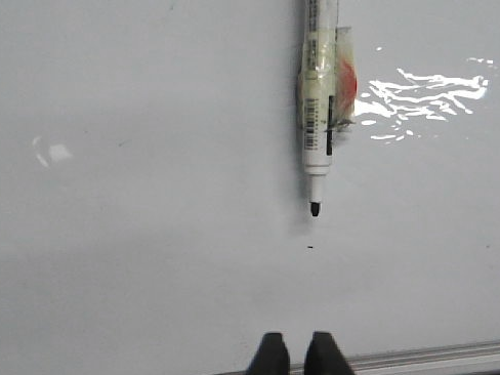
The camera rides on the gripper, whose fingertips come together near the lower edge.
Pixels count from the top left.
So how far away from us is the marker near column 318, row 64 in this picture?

22.9 cm.

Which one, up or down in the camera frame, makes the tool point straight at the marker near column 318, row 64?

Up.

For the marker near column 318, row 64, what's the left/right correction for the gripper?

Right: 1.2 cm.

